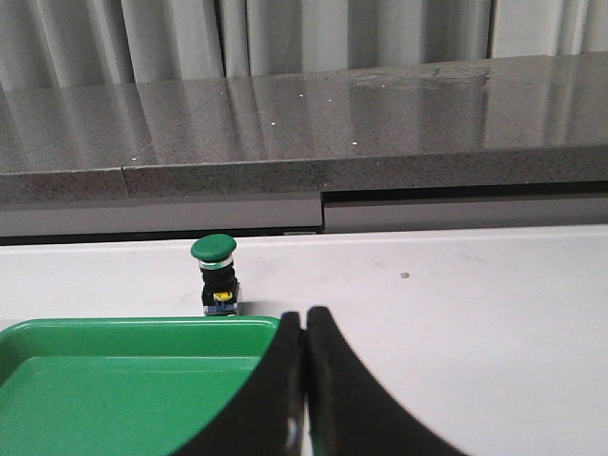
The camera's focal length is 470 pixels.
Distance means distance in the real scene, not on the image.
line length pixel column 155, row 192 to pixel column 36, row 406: 25.7 centimeters.
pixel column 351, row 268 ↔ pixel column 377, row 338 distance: 11.0 centimeters.
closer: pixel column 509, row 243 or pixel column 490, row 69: Pixel column 509, row 243.
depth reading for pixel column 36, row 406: 34.9 centimeters.
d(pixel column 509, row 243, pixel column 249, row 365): 31.0 centimeters.
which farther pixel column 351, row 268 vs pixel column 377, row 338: Pixel column 351, row 268.
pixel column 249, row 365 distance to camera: 37.1 centimeters.
